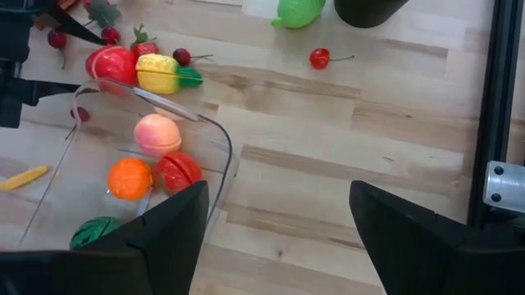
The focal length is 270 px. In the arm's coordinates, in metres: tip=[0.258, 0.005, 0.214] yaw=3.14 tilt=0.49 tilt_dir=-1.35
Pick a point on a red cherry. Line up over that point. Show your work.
Red cherry: at (320, 56)
Going straight down, the gripper lands at: (290, 182)
Offset right in the image ≈ 0.039 m
Offset up in the image ≈ 0.157 m
Image right, in the arm's axes = (cos(yaw), sin(yaw)) = (cos(3.14), sin(3.14)) = (-1.000, 0.002)
Image up, in the arm's axes = (-sin(yaw), cos(yaw)) = (-0.002, -1.000)
Move = offset right · image right + offset up · image up = 0.039 · (-1.000, 0.002) + 0.157 · (-0.002, -1.000) = (-0.039, -0.157) m
Goal = tip + move = (0.258, 0.005) + (-0.039, -0.157) = (0.219, -0.152) m
Length of the move = √((-0.039)² + (-0.157)²) = 0.162 m
Lined up already (within 0.02 m)? 0.162 ≥ 0.02, so no
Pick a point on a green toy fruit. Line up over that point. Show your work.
Green toy fruit: at (101, 225)
Going straight down, the gripper lands at: (290, 182)
Offset right in the image ≈ -0.206 m
Offset up in the image ≈ -0.046 m
Image right, in the arm's axes = (cos(yaw), sin(yaw)) = (cos(3.14), sin(3.14)) = (-1.000, 0.002)
Image up, in the arm's axes = (-sin(yaw), cos(yaw)) = (-0.002, -1.000)
Move = offset right · image right + offset up · image up = -0.206 · (-1.000, 0.002) + (-0.046) · (-0.002, -1.000) = (0.206, 0.046) m
Goal = tip + move = (0.258, 0.005) + (0.206, 0.046) = (0.464, 0.051) m
Length of the move = √(0.206² + 0.046²) = 0.211 m
Lined up already (within 0.02 m)? 0.211 ≥ 0.02, so no
